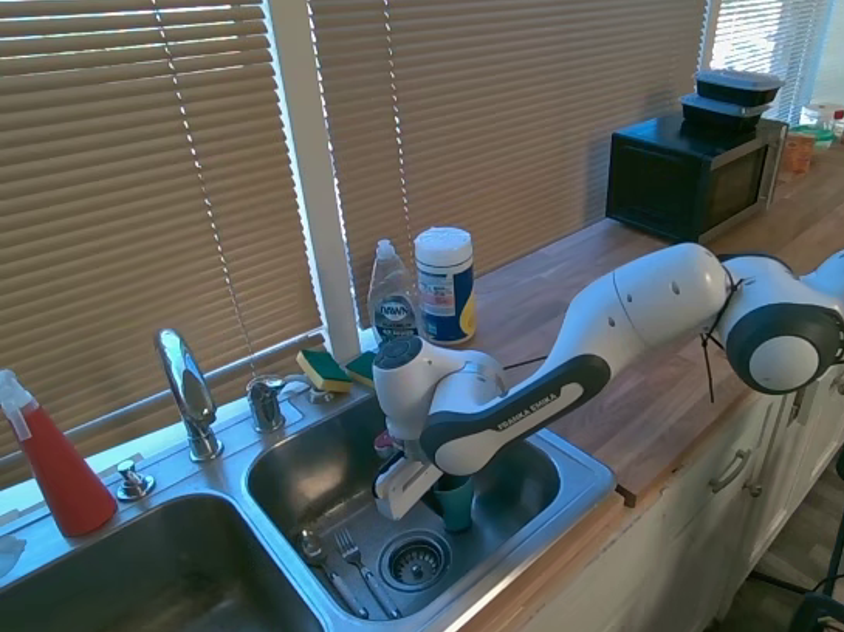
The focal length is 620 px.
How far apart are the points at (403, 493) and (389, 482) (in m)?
0.04
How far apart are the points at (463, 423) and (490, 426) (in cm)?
3.2
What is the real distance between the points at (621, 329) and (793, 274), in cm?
20.9
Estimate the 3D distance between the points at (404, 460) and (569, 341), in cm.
33.5
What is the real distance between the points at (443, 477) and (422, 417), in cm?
18.2
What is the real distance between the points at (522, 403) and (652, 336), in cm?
17.0
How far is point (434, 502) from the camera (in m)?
0.99
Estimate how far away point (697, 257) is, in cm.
69.9
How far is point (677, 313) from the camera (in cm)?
70.4
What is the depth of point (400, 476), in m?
0.89
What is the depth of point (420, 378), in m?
0.83
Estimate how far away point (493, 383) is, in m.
0.83
